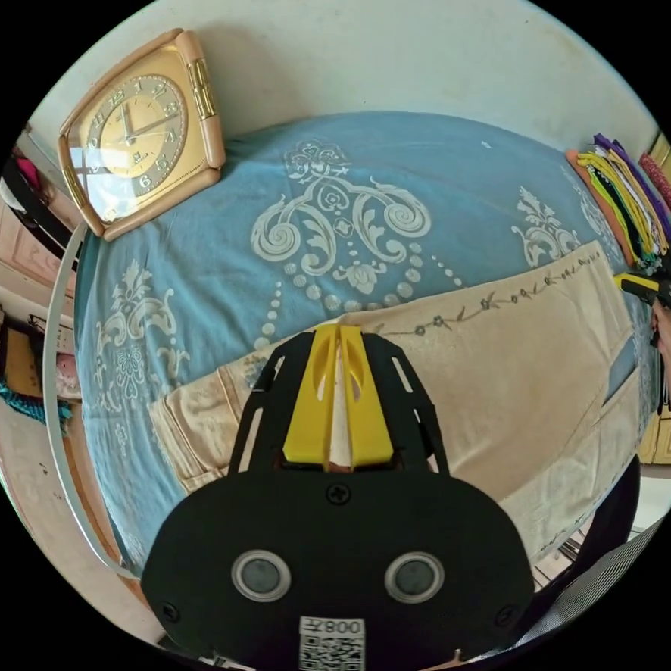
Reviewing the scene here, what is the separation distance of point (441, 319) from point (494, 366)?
92 millimetres

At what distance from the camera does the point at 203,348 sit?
0.801 ft

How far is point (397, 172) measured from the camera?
0.276m

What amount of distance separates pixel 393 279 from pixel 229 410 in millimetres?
237

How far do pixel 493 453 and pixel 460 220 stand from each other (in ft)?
1.050

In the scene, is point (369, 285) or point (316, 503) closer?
point (316, 503)

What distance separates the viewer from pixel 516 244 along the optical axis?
0.243m

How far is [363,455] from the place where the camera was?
62 millimetres

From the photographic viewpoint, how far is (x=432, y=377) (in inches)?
8.67

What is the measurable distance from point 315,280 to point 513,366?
0.275 m

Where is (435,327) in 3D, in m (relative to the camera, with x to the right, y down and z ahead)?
(0.116, -0.009, 0.231)

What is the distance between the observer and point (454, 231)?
25.2 centimetres

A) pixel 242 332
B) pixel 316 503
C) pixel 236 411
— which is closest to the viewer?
pixel 316 503

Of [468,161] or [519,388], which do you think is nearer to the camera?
[519,388]

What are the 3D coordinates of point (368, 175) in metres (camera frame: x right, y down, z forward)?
(0.051, -0.252, 0.278)

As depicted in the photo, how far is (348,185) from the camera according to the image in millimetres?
276

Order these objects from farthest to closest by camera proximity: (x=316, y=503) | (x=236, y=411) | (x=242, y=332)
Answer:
(x=242, y=332) > (x=236, y=411) > (x=316, y=503)

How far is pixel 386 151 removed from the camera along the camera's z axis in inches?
11.27

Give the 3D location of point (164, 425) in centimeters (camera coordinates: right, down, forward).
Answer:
(-22.2, 11.7, 21.0)

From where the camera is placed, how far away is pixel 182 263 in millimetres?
272

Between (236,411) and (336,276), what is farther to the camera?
(336,276)

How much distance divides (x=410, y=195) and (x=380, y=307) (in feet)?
0.618

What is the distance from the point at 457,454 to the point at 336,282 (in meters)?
0.248
